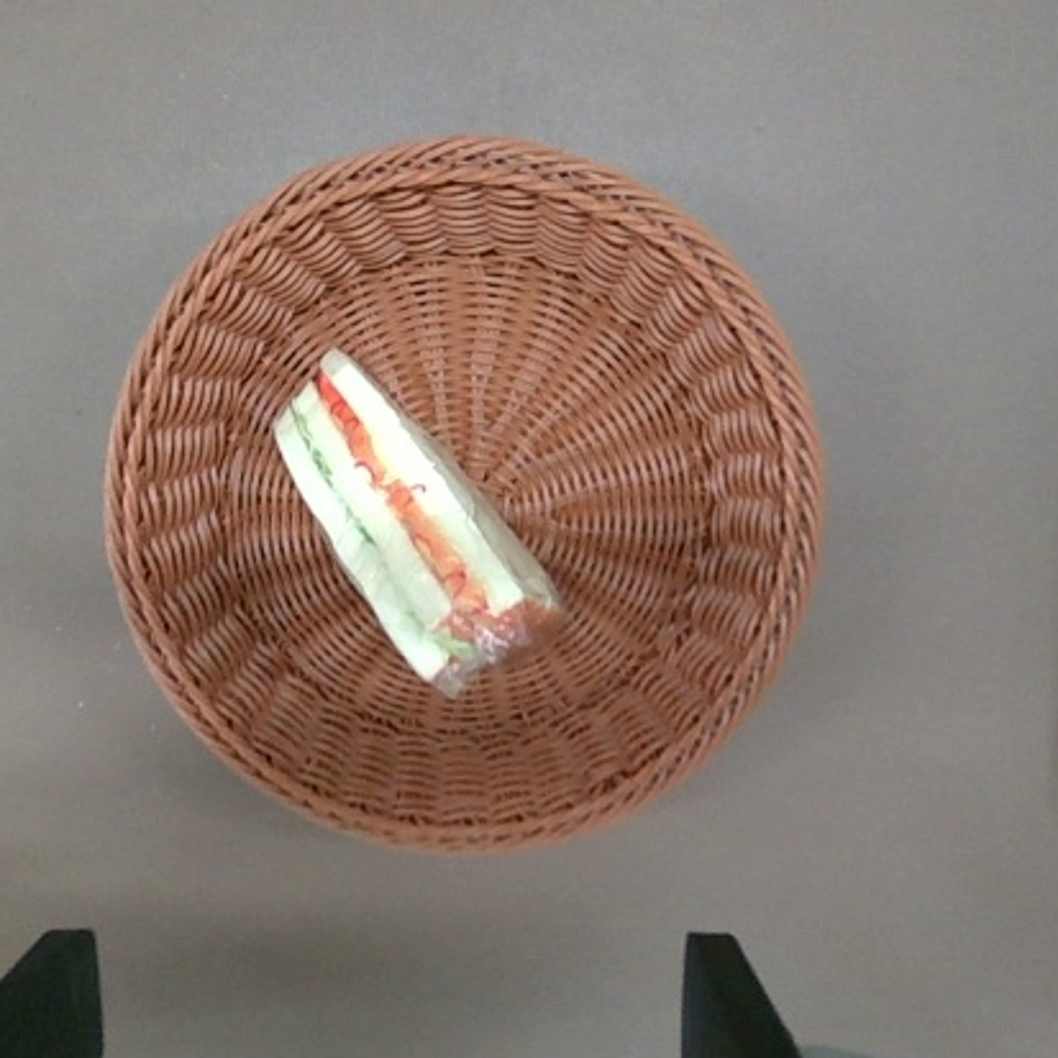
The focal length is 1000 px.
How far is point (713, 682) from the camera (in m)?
0.43
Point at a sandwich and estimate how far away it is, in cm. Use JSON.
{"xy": [413, 531], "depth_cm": 36.1}
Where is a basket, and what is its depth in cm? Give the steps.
Position in the image: (728, 382)
Edge pixels: (106, 494), (818, 494)
Size in the image = 818 − 106 = 712 px
Actual size ≈ 28.8 cm
Depth = focal length × actual size ÷ size in the image = 1000 × 28.8 ÷ 712 = 40.4 cm
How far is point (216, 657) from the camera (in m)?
0.44
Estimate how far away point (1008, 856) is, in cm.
50.7
